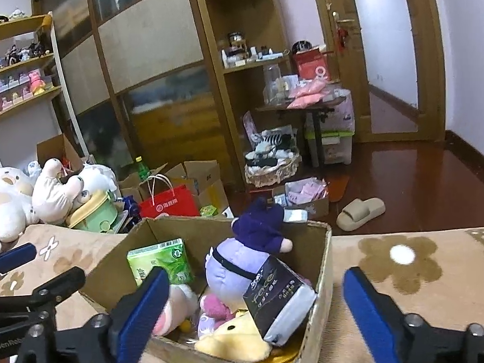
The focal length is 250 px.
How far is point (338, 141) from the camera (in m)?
1.355
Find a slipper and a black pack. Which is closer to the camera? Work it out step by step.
Slipper: pixel (362, 211), depth ≈ 96.0 cm
Black pack: pixel (278, 297), depth ≈ 15.5 cm
Compare the depths: 15.5 < 96.0
Closer to the camera: black pack
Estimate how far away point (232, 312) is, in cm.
23.2
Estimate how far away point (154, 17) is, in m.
0.937
